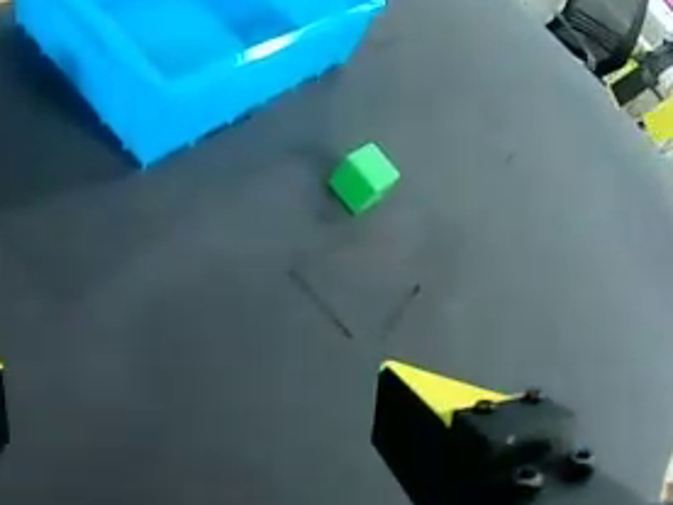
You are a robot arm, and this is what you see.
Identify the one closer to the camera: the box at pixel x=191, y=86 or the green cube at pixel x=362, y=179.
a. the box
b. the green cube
a
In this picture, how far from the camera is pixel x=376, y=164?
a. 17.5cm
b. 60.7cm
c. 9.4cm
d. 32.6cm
d
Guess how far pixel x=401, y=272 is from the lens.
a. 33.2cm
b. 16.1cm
a
